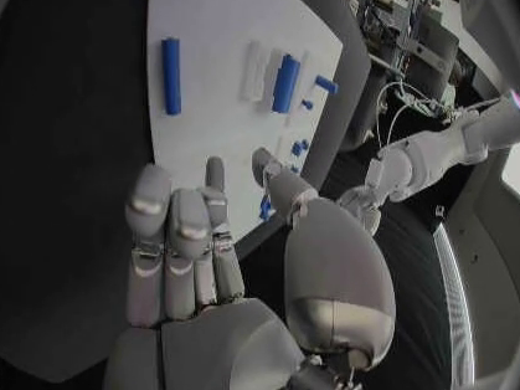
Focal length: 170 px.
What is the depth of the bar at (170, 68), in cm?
11.0
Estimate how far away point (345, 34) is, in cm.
26.1
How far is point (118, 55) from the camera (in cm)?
8.3
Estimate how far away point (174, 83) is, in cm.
11.1
